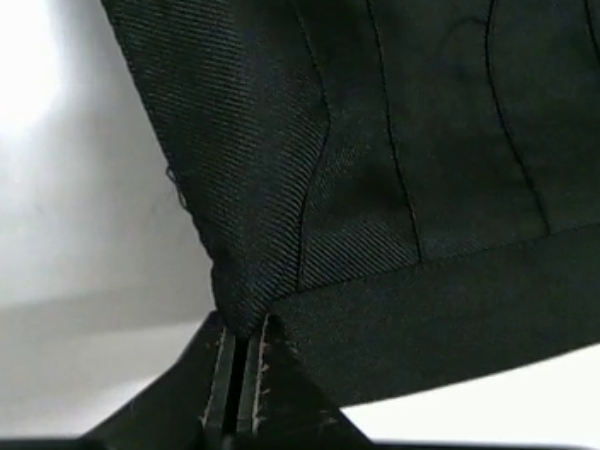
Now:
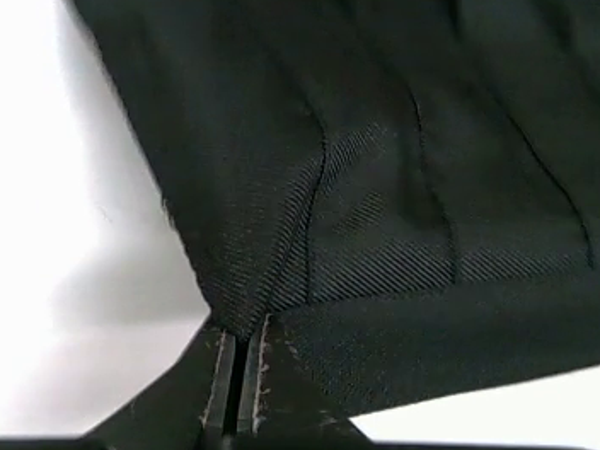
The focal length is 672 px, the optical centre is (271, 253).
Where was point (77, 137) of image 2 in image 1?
[48, 25]
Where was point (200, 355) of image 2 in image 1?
on the gripper
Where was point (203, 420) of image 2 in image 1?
on the gripper
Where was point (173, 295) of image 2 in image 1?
[160, 241]
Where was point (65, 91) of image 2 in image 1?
out of view
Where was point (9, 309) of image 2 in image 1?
out of view
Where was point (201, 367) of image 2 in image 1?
on the gripper
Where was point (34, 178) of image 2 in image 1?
out of view
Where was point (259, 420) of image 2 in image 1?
on the gripper
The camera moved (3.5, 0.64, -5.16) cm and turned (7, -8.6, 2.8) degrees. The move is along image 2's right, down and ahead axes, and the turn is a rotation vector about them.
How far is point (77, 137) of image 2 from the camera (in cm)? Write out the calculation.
Same point in image 1: (48, 25)
Lens distortion: small
Corrected for the turn = (48, 25) rotated by (-7, 8.6, -2.8) degrees = (153, 128)
Parallax in x = 153 − 77 = 76 px
Pixels from centre = 153 − 271 = -118 px
Depth = (focal length × move right − pixels from centre × move ahead) / parallax = (672 × 3.5 − (-118) × (-5.16)) / 76 = (2352 − 608.88) / 76 = 1743.12 / 76 = 22.9 cm
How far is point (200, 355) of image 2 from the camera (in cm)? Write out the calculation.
Same point in image 1: it moves with the camera, so can't triangulate
Estimated depth ≈ 11.3 cm
